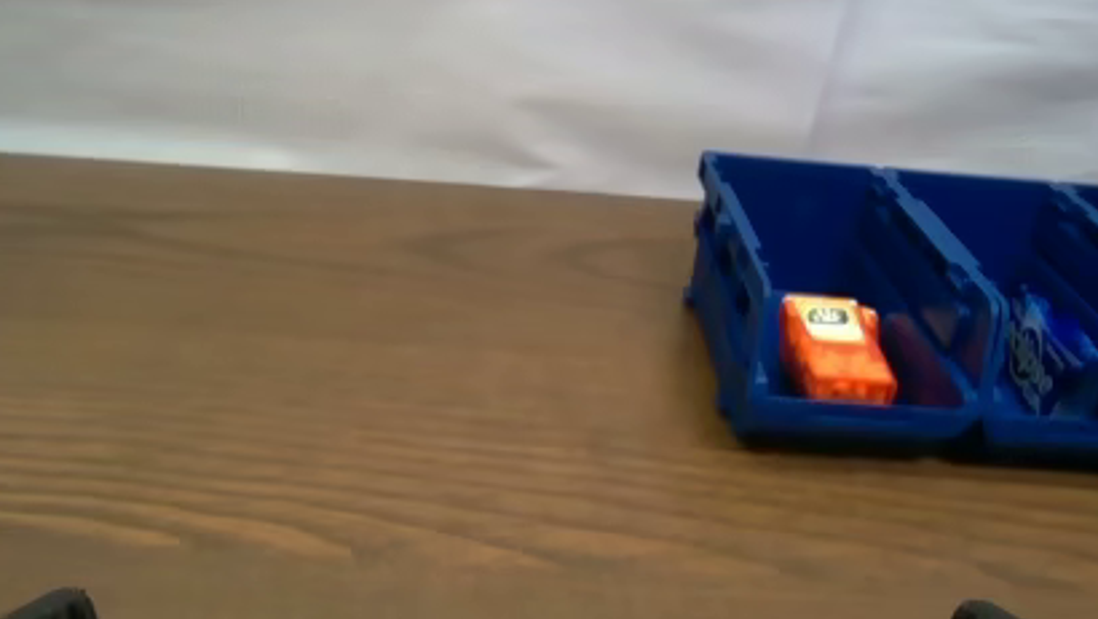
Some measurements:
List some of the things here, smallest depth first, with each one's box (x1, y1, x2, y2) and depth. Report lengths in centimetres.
1. orange package: [779, 295, 897, 405], 37.9 cm
2. blue plastic bin: [686, 153, 999, 453], 48.9 cm

